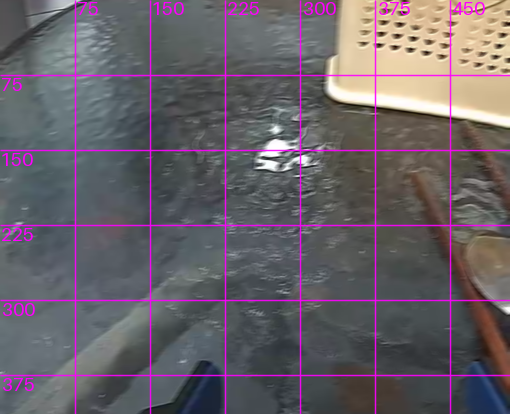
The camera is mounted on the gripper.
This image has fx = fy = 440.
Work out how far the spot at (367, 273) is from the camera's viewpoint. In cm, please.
16.2 cm
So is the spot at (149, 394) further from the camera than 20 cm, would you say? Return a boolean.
false
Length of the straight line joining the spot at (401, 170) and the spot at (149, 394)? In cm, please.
15.3 cm
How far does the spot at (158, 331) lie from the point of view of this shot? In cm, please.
14.7 cm
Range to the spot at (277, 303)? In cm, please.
15.4 cm
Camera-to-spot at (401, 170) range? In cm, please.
20.5 cm
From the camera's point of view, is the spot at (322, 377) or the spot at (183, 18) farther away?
the spot at (183, 18)
